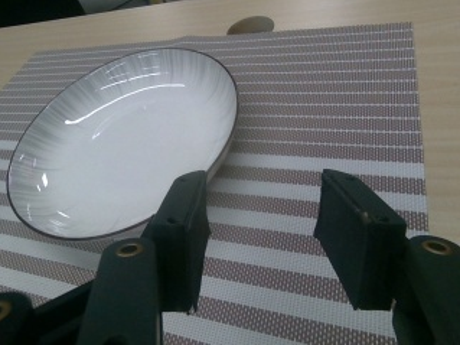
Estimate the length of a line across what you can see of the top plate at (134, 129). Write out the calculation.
Real size ≈ 17.8 cm
Edge pixels: (20, 217), (224, 68)
Size in the image = √((224 - 20)² + (217 - 68)²) = 253 px
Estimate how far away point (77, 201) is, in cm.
23.6
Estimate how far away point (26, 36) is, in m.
0.455
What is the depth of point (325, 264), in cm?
17.4
